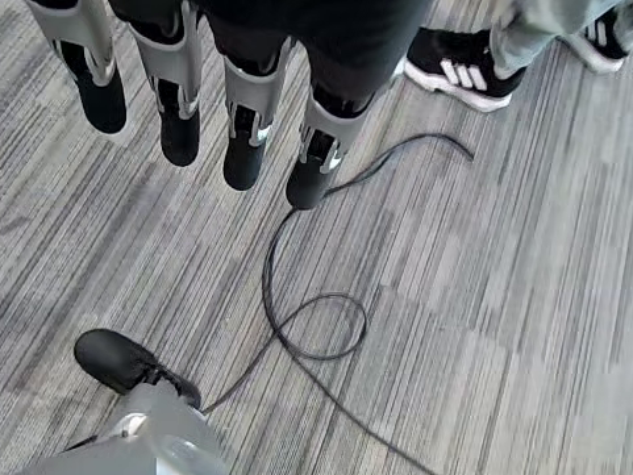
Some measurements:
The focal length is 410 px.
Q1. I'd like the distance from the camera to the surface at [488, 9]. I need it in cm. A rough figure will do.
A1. 98

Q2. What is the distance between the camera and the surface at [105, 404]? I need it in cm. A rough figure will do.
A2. 54

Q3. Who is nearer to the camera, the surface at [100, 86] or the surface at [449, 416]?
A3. surface at [100, 86]

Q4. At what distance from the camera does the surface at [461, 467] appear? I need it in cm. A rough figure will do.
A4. 68

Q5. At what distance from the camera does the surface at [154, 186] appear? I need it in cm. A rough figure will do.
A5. 67

